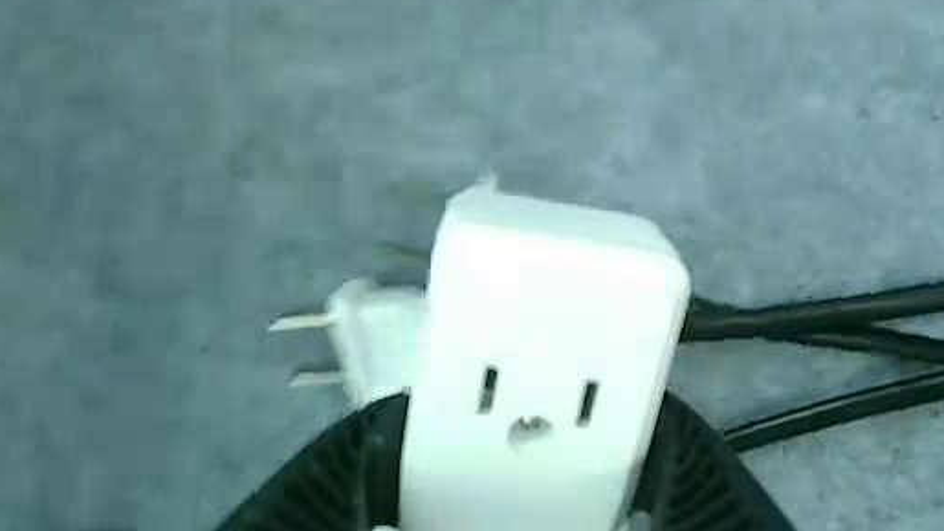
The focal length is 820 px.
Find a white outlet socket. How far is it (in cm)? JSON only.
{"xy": [541, 381], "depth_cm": 10.6}
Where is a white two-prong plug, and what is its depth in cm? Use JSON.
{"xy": [351, 345], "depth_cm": 15.3}
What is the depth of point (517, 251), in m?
0.100
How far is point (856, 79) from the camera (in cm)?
13.6
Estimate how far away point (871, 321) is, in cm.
14.9
